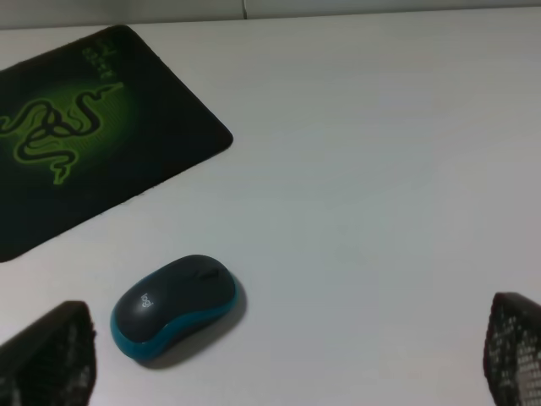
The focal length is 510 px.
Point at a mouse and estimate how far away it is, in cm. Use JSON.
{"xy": [177, 306], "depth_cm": 37.1}
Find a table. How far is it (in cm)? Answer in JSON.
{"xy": [379, 126], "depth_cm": 51.8}
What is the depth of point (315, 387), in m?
0.36
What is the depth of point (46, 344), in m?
0.10
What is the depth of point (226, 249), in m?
0.44
